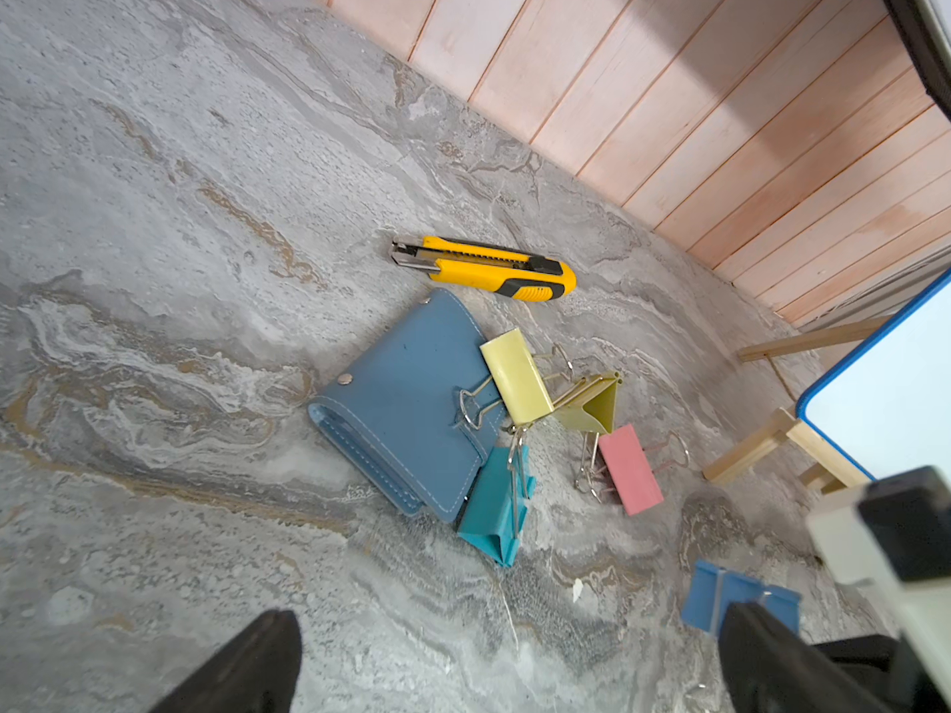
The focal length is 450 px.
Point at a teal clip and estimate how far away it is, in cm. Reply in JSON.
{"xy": [488, 531], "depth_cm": 21.1}
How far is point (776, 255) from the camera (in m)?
0.646
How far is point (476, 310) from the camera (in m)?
0.294
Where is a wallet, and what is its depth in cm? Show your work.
Pixel: (386, 412)
Edges: (372, 346), (480, 466)
Span in the image = √((480 - 372)² + (466 - 346)²) = 161 px
Physical span ≈ 7.7 cm
Distance from the camera = focal length · physical span / span in the image = 450 · 7.7 / 161 = 21.5 cm
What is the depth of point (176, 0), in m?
0.256
